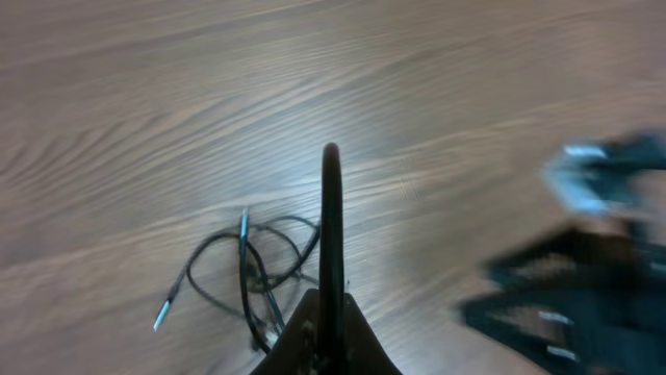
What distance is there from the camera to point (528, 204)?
0.459 m

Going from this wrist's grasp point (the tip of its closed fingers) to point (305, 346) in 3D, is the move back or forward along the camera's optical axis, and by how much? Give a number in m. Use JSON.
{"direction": "back", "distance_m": 0.032}

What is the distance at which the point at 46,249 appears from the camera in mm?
353

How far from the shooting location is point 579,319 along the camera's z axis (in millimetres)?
173

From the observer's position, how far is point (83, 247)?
1.179 ft

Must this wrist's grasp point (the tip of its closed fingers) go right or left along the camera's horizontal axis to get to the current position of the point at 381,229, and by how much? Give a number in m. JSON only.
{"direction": "right", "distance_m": 0.059}

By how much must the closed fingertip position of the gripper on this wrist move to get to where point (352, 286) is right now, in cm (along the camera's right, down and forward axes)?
(2.3, 8.4, 31.0)

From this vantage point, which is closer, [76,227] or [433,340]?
[76,227]

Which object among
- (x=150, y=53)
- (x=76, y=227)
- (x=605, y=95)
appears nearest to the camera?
(x=76, y=227)

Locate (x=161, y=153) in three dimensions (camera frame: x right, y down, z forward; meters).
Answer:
(-0.196, -0.039, 0.383)

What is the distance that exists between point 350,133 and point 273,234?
0.156 metres

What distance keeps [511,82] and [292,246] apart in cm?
37.7

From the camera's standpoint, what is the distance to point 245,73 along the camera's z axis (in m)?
0.410

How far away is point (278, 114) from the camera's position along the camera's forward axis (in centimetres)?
41.1

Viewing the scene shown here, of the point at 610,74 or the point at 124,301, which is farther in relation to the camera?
the point at 610,74

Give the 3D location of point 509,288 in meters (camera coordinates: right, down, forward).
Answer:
(0.107, 0.061, 0.204)

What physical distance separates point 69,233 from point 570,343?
0.450 meters

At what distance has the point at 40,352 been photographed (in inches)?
13.50

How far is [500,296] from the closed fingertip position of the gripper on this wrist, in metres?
0.156

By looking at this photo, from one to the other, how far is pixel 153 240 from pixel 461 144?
0.395 m

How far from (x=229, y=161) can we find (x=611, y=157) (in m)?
0.347

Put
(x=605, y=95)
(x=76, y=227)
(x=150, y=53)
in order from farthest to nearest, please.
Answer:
(x=605, y=95), (x=150, y=53), (x=76, y=227)

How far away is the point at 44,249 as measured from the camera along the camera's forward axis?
1.157 ft

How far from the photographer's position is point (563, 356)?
185 millimetres

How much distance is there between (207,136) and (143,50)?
126mm

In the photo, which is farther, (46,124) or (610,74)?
(610,74)

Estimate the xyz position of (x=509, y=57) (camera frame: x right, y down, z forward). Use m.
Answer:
(0.250, -0.186, 0.478)
